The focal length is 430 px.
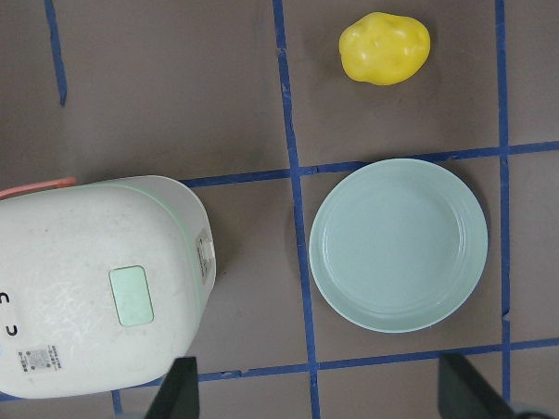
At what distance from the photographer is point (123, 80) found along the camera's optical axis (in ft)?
1.557

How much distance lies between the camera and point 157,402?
11.9 centimetres

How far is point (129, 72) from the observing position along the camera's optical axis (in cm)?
47.3

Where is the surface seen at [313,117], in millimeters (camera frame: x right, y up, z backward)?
(39, 104, -480)

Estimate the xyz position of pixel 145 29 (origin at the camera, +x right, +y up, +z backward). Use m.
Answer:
(-0.146, 0.195, -0.466)

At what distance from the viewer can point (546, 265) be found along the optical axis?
50.6 centimetres

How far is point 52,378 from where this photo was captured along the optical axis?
1.091 feet

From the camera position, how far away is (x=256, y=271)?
510 millimetres

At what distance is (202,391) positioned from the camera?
1.761ft

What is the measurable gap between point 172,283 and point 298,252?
0.208 meters

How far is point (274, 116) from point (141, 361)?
0.285 m

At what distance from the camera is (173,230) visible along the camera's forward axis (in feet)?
1.092

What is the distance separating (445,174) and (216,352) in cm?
34.2

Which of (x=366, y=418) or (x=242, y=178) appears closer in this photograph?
(x=242, y=178)

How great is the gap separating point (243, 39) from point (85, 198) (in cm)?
25.4

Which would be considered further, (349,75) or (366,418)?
(366,418)

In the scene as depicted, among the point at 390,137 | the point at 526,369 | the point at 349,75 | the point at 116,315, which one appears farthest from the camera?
the point at 526,369

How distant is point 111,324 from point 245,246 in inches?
8.06

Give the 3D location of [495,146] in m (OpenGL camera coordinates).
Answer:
(0.246, 0.071, -0.484)

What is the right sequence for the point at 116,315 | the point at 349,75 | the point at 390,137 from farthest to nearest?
the point at 390,137 > the point at 349,75 > the point at 116,315

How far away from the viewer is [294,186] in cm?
49.3

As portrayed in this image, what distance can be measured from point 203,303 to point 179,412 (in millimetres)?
262

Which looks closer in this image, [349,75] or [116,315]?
[116,315]
